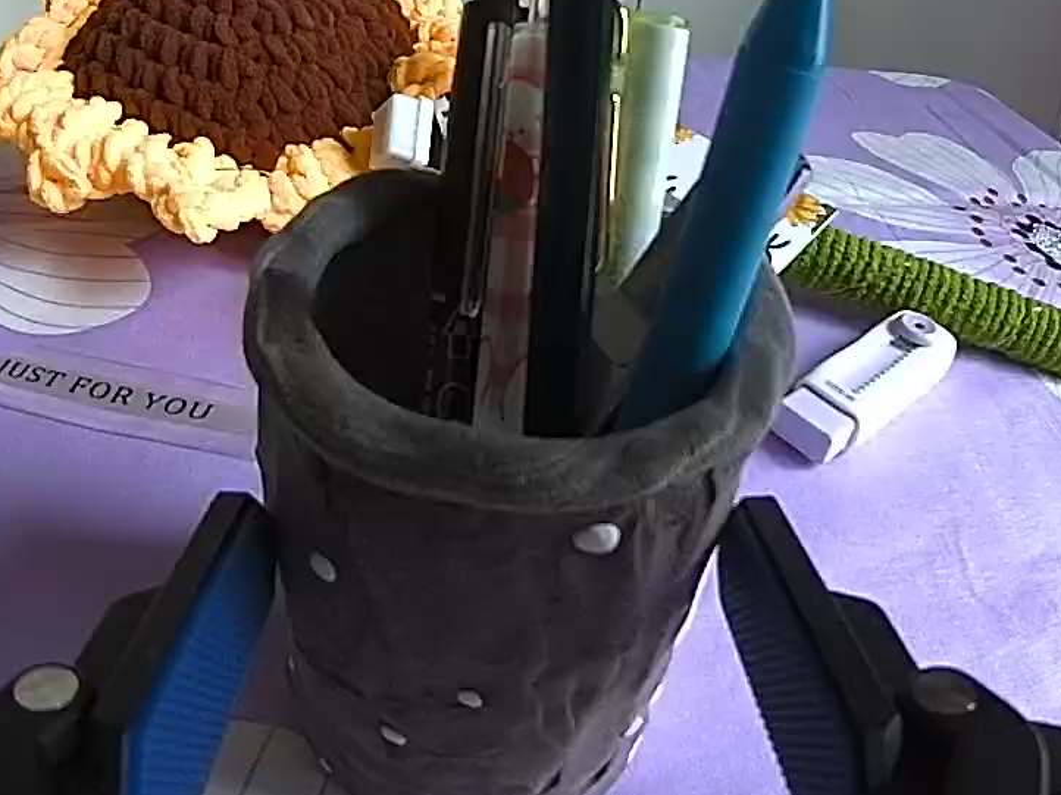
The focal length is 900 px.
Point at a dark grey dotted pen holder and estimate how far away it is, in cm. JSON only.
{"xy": [484, 594], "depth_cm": 9.7}
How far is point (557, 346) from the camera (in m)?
0.118
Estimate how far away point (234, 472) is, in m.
0.211
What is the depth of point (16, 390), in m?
0.224
